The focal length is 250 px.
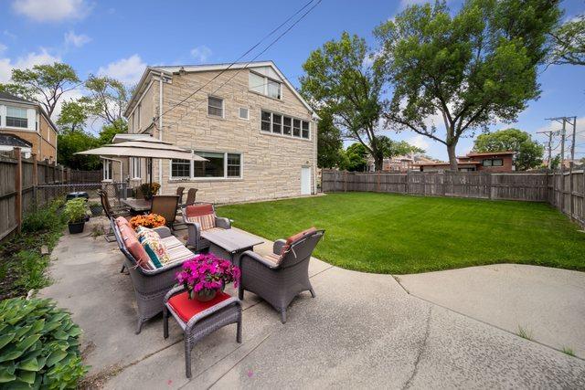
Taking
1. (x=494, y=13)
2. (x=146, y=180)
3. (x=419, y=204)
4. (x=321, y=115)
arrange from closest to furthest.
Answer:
(x=146, y=180), (x=419, y=204), (x=494, y=13), (x=321, y=115)

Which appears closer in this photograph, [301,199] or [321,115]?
[301,199]

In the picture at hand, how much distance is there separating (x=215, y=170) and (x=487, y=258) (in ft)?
36.3

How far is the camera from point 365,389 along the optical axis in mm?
2035

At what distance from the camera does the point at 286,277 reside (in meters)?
3.03

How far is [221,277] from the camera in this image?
249 cm

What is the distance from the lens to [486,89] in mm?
15695

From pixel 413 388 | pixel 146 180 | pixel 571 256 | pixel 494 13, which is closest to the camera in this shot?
pixel 413 388

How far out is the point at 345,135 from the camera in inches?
1061

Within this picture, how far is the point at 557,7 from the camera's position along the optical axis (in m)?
15.8

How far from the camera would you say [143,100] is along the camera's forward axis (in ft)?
41.3

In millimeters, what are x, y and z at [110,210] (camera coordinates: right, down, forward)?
(-4755, 405, 6395)

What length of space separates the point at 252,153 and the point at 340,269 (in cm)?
1049

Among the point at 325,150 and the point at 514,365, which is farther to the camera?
the point at 325,150

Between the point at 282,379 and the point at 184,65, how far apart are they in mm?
12589

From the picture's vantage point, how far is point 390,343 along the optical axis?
259 centimetres

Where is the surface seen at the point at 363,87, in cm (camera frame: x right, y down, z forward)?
(677, -1031, 2345)

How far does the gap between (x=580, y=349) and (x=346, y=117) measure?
24.4 meters

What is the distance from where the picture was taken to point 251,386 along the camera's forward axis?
2.05 m

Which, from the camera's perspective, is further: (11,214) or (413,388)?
(11,214)

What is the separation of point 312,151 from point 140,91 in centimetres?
1089

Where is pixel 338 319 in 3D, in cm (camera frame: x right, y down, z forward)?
(57, 154, 304)

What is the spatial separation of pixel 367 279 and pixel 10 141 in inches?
971
